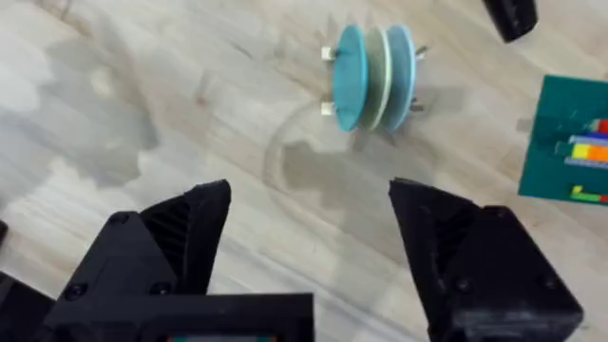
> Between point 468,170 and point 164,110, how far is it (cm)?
~41.2 centimetres
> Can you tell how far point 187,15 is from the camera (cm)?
~43.6 centimetres
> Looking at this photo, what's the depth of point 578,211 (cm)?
~47.5 centimetres
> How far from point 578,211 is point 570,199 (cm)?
~2.3 centimetres
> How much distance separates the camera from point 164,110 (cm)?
~45.7 centimetres
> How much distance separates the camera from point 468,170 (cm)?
~46.7 centimetres
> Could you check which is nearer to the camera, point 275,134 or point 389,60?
point 389,60
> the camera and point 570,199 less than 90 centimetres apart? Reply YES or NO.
YES
